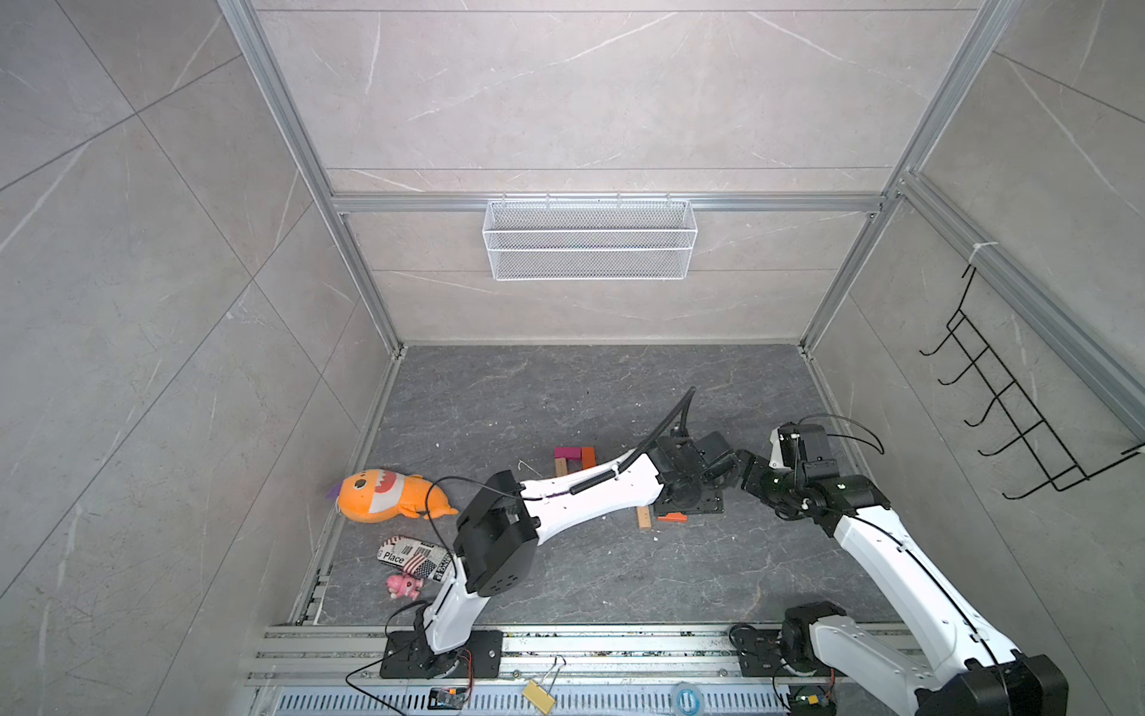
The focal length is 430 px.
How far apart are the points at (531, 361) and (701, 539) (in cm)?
61.5
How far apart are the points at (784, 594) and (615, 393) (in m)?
0.56
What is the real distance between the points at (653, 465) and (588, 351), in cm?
69.0
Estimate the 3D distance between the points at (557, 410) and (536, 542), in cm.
64.0
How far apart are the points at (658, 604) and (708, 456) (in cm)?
36.1
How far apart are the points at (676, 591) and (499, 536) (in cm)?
47.1
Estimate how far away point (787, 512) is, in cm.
73.5
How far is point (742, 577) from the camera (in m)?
0.84
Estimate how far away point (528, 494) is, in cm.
49.7
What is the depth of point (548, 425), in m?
1.06
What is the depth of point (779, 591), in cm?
82.2
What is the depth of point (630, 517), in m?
0.91
